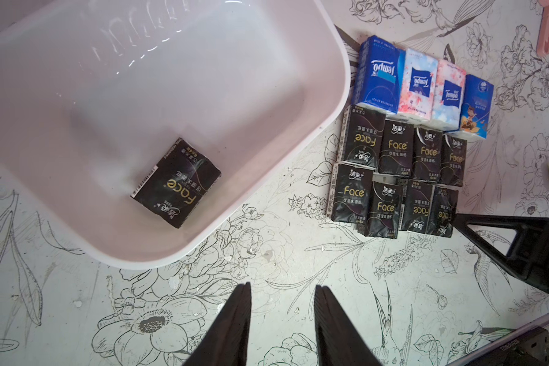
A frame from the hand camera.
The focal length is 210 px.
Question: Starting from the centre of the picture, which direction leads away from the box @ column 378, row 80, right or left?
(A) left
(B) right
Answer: A

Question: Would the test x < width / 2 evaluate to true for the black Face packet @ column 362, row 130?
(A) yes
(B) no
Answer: B

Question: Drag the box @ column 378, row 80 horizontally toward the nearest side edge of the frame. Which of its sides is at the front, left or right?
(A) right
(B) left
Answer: A

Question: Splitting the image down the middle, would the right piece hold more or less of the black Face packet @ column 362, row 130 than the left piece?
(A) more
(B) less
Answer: A

